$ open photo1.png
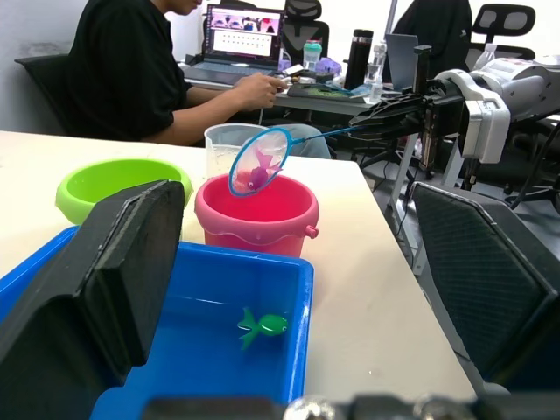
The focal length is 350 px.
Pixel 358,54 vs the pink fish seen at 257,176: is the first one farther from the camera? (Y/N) Y
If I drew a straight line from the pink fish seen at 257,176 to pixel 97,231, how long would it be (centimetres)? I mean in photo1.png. approx 28.4 centimetres
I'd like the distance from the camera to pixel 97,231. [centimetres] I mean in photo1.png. I'd say 6.3 centimetres.
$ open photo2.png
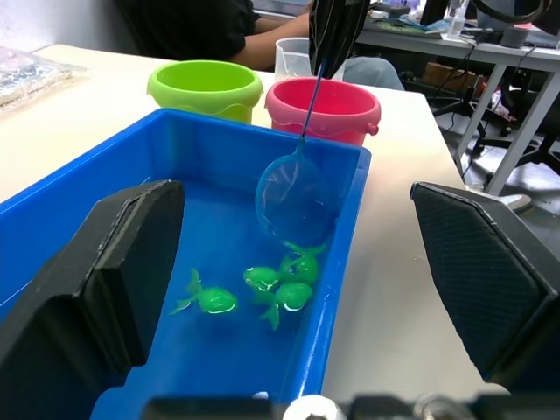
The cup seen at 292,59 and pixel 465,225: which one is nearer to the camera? The closer one is pixel 465,225.
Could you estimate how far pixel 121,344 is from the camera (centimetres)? Roughly 6.4 centimetres.
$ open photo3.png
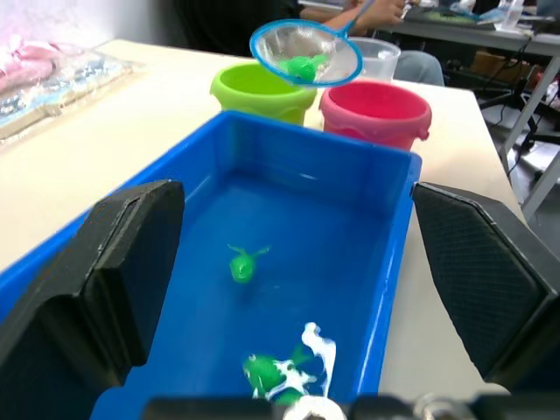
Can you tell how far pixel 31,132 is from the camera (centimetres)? Estimated at 46.4 centimetres.
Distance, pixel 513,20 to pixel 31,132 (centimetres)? Approximately 134.5 centimetres.
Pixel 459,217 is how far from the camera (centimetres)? 7.5 centimetres or so.
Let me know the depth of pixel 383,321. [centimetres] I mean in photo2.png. I'd estimate 22.7 centimetres.
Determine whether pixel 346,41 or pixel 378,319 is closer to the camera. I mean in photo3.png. The closer one is pixel 378,319.
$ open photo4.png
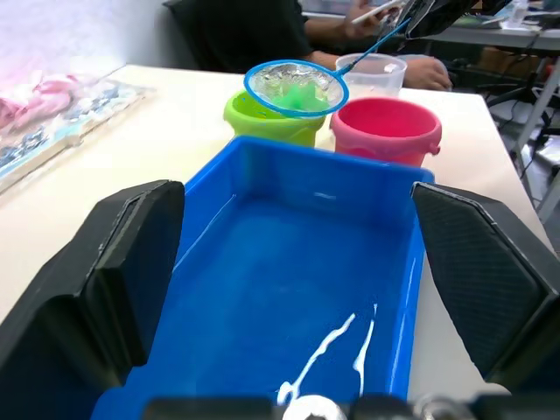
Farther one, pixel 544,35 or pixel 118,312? Pixel 544,35 is deeper.
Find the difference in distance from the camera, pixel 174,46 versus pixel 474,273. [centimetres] 90.5 centimetres, approximately.
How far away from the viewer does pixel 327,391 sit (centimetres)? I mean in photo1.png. About 25.2 centimetres.
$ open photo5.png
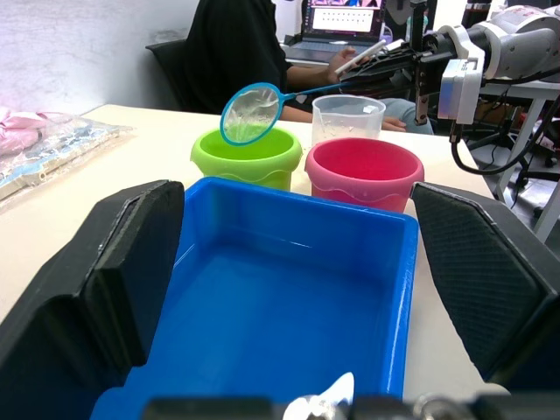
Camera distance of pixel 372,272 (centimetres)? It's roughly 29.0 centimetres from the lens.
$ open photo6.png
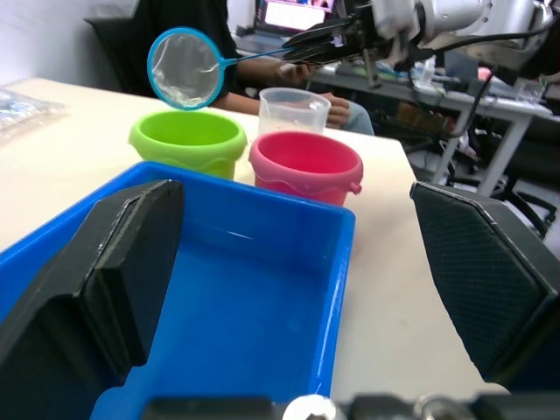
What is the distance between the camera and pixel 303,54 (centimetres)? Roughly 36.1 centimetres from the viewpoint.
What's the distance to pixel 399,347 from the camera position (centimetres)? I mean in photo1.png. 29.2 centimetres from the camera.
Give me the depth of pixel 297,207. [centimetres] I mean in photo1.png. That's 34.1 centimetres.
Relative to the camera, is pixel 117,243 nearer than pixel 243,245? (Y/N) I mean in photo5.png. Y
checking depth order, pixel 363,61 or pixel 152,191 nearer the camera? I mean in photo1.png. It looks like pixel 152,191 is nearer.
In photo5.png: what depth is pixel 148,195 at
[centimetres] 7.4 centimetres, roughly.
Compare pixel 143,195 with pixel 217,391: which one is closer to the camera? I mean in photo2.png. Pixel 143,195 is the nearer one.
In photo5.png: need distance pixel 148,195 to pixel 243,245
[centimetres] roughly 26.0 centimetres
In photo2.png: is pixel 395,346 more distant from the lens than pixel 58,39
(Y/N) N
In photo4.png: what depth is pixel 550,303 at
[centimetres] The depth is 5.5 centimetres.
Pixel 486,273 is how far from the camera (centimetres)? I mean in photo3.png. About 6.6 centimetres.
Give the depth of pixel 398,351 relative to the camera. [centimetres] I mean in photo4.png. I'd estimate 17.1 centimetres.
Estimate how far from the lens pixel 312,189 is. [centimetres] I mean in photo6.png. Around 30.3 centimetres.
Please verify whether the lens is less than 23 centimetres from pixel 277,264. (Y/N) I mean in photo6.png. N
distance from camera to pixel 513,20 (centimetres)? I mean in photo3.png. It's about 107.6 centimetres away.
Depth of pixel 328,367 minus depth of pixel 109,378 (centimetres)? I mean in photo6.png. 9.2 centimetres behind.
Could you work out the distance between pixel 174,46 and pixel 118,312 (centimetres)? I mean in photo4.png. ~106.8 centimetres
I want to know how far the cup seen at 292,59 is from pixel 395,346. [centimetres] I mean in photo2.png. Roughly 34.1 centimetres.
